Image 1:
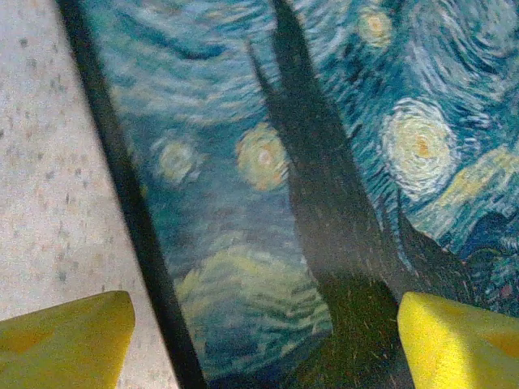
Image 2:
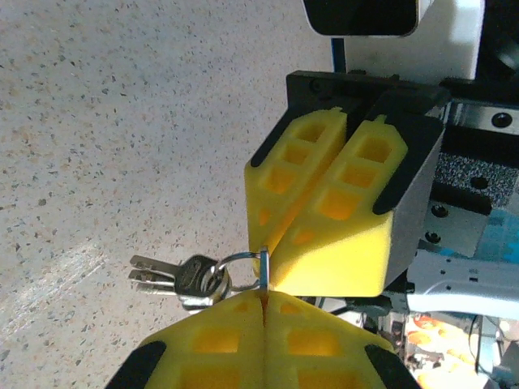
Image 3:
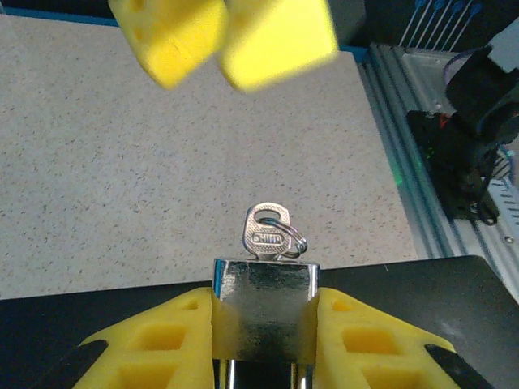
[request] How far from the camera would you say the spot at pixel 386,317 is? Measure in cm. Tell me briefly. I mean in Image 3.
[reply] 7.3 centimetres, roughly.
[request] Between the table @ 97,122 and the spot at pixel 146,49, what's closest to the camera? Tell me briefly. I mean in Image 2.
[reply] That would be the table @ 97,122.
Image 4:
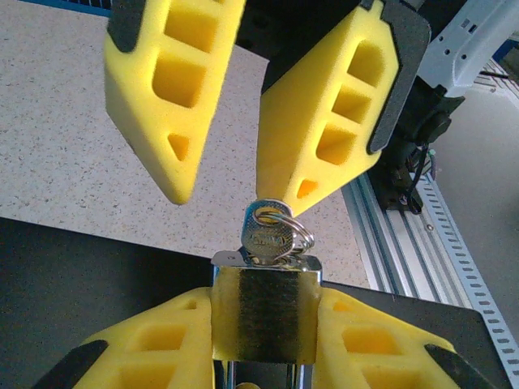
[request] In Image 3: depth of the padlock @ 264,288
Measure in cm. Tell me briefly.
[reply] 8.1 centimetres or so.
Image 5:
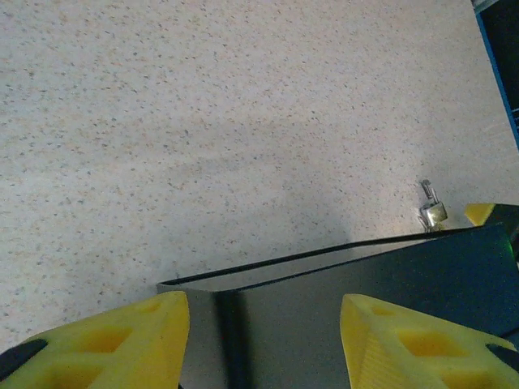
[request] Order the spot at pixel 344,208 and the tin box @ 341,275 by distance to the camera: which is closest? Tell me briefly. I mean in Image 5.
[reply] The closer one is the tin box @ 341,275.
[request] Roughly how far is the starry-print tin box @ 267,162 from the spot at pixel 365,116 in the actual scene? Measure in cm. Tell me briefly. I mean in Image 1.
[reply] Straight line: 7.0 centimetres.
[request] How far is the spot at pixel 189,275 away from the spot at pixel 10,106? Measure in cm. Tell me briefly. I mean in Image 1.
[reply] Around 10.6 centimetres.
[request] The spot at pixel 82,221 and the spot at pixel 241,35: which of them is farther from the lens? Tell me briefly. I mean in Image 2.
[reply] That's the spot at pixel 241,35.
